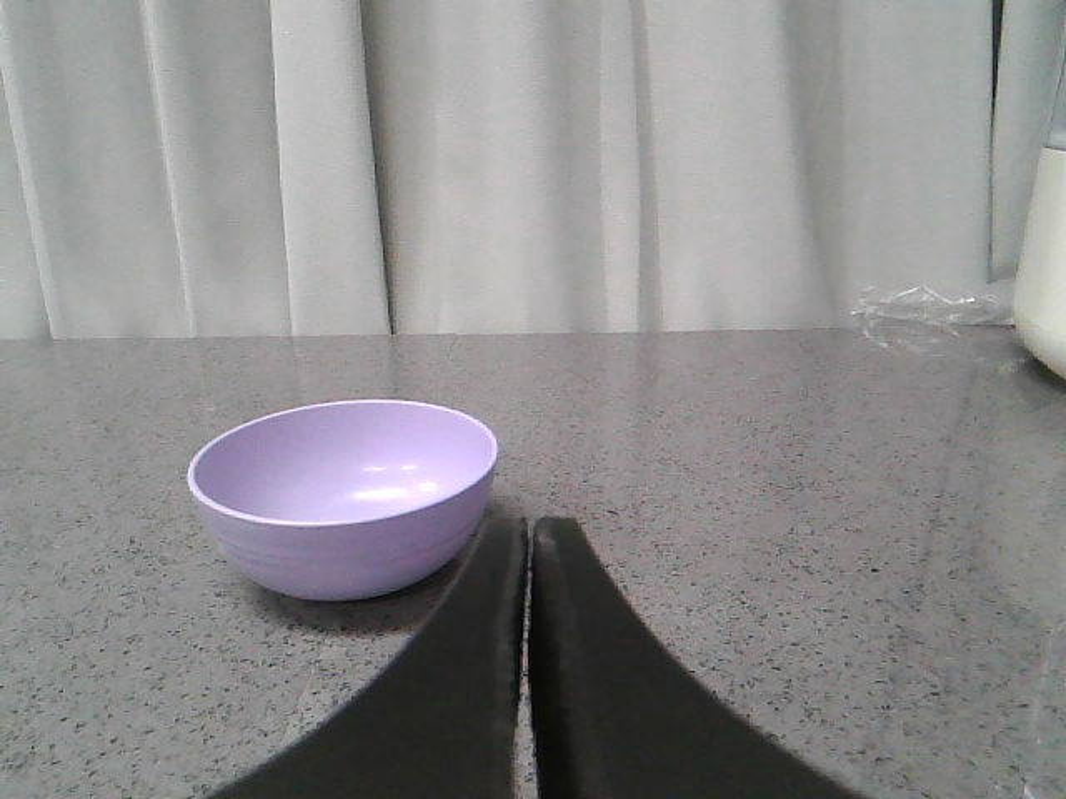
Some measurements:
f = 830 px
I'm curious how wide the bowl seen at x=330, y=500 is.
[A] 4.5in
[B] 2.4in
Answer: [A] 4.5in
